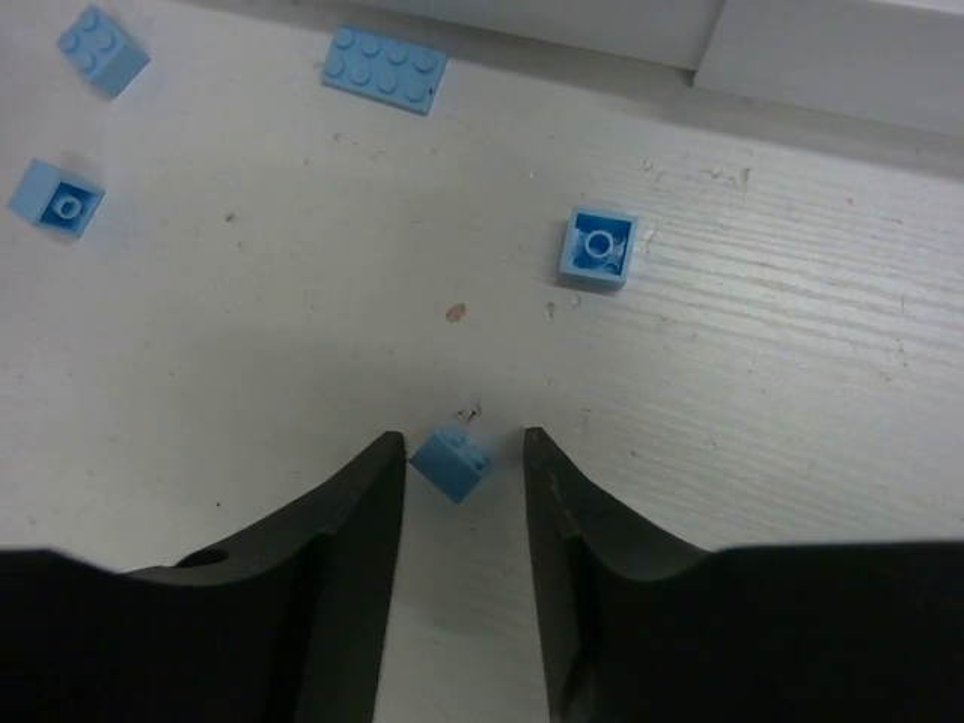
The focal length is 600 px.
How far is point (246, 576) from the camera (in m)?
0.062
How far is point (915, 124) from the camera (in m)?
0.131
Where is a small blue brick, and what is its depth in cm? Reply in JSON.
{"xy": [393, 71], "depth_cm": 15.4}
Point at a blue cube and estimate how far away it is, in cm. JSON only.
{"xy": [57, 199], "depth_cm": 16.1}
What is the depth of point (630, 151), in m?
0.148
